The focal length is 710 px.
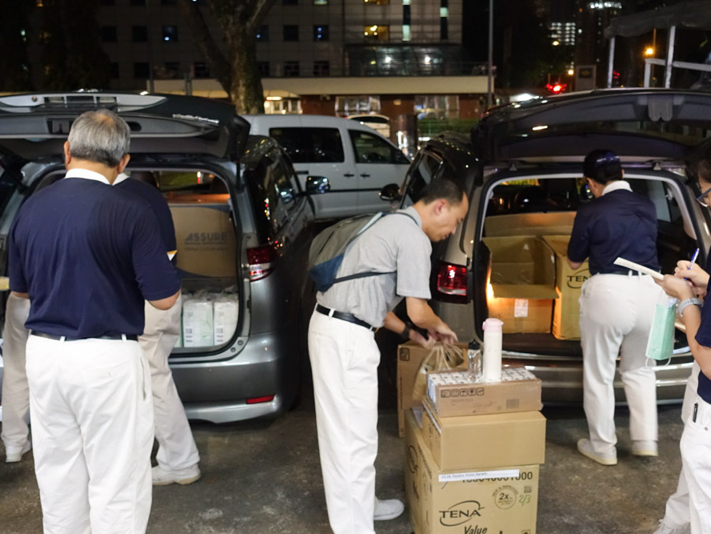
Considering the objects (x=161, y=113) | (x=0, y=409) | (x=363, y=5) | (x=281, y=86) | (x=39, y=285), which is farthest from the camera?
(x=363, y=5)

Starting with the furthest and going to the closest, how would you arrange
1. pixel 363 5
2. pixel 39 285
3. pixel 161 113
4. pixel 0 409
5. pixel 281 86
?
1. pixel 363 5
2. pixel 281 86
3. pixel 0 409
4. pixel 161 113
5. pixel 39 285

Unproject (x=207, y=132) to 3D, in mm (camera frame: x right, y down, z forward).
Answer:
(-733, -666, 3538)

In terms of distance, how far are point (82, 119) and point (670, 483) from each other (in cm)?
340

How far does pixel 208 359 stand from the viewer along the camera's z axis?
4.14 meters

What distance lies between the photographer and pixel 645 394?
3.98 m

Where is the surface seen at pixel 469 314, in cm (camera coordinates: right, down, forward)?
(67, 28, 417)

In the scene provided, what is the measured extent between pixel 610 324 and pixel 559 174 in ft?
3.12

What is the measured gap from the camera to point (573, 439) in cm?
437

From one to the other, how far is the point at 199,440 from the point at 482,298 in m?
1.97

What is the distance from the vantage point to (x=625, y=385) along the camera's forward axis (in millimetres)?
4045

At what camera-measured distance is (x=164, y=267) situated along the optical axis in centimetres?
266

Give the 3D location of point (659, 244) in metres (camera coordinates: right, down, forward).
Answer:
(2.42, -0.18, 5.63)

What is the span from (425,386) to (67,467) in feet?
5.41

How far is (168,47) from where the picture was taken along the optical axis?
48.4 metres

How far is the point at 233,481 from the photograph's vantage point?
3908 millimetres

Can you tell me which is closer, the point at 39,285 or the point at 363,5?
the point at 39,285

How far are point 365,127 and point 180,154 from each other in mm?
7840

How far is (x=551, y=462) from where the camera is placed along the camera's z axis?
406 cm

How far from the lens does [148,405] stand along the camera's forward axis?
9.11 ft

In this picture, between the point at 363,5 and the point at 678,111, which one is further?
the point at 363,5

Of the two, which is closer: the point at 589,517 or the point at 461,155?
the point at 589,517

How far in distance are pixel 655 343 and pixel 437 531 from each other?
1.21 m
